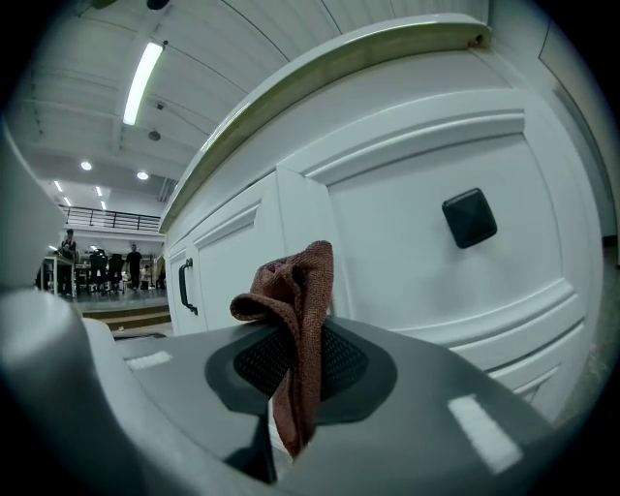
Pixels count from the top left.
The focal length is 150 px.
The camera is separated from the white sink cabinet @ (387,242) by 99 mm.
The depth of the surface at (224,172) exceeds that of the surface at (411,315) by 138 mm.
The dark red woven cloth @ (294,320) appears at a camera distance of 84 mm.
The depth of the surface at (346,179) is 115 mm.
Relative to the camera, the surface at (296,252) sits at a depth of 132 mm.
In this photo, of the surface at (350,273) and the surface at (238,134), the one closer to the camera is the surface at (350,273).
The camera is separated from the surface at (377,204) by 103 mm.
The white sink cabinet @ (387,242) and the dark red woven cloth @ (294,320) are 84 mm apart.
